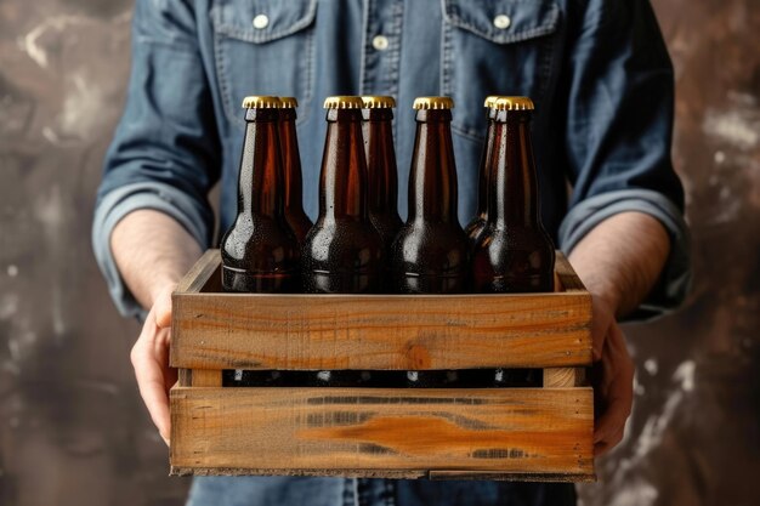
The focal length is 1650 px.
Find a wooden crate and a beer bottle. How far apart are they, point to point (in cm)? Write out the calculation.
Wooden crate: at (383, 414), depth ≈ 119.3 cm
Beer bottle: at (432, 223), depth ≈ 123.1 cm
Offset in the image plane ≈ 14.3 cm
Depth offset = 123.1 − 119.3 = 3.8 cm
Distance = √(offset in the image plane² + depth offset²) = √(14.3² + 3.8²) = 14.8 cm
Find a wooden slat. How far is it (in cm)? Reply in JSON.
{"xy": [383, 431], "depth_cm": 119.5}
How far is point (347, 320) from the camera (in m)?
1.185
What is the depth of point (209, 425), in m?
1.205
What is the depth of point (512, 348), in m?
1.193
